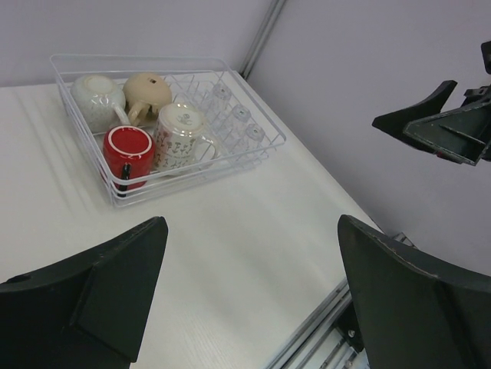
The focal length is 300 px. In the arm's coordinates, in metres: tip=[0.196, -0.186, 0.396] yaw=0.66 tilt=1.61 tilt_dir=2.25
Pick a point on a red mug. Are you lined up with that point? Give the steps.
Red mug: pixel (128, 147)
Spot straight below the gripper: below the image
Offset right in the image ≈ -0.108 m
Offset up in the image ≈ 0.294 m
Image right, in the arm's axes = (cos(yaw), sin(yaw)) = (cos(0.66), sin(0.66)) = (0.790, 0.613)
Image up, in the arm's axes = (-sin(yaw), cos(yaw)) = (-0.613, 0.790)
Move = offset right · image right + offset up · image up = -0.108 · (0.790, 0.613) + 0.294 · (-0.613, 0.790) = (-0.266, 0.166) m
Goal = tip + move = (0.196, -0.186) + (-0.266, 0.166) = (-0.070, -0.020) m
Length of the move = √((-0.266)² + 0.166²) = 0.314 m
Lined up (within 0.02 m)? 0.314 ≥ 0.02, so no
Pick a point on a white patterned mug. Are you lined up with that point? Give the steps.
White patterned mug: pixel (179, 130)
Spot straight below the gripper: below the image
Offset right in the image ≈ -0.036 m
Offset up in the image ≈ 0.340 m
Image right, in the arm's axes = (cos(yaw), sin(yaw)) = (cos(0.66), sin(0.66)) = (0.790, 0.613)
Image up, in the arm's axes = (-sin(yaw), cos(yaw)) = (-0.613, 0.790)
Move = offset right · image right + offset up · image up = -0.036 · (0.790, 0.613) + 0.340 · (-0.613, 0.790) = (-0.237, 0.247) m
Goal = tip + move = (0.196, -0.186) + (-0.237, 0.247) = (-0.041, 0.061) m
Length of the move = √((-0.237)² + 0.247²) = 0.342 m
Lined up (within 0.02 m)? 0.342 ≥ 0.02, so no
